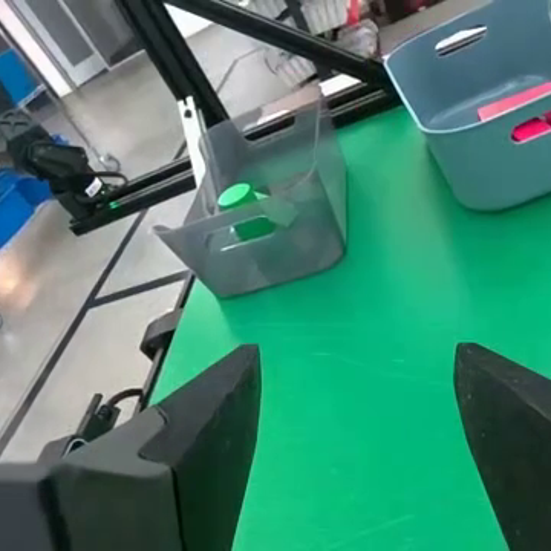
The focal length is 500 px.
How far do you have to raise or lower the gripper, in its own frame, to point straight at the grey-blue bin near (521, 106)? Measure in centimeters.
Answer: Up 4.8 cm
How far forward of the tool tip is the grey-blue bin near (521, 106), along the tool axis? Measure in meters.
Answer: ~0.207 m
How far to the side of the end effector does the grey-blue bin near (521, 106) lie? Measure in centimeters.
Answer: Right 11.3 cm
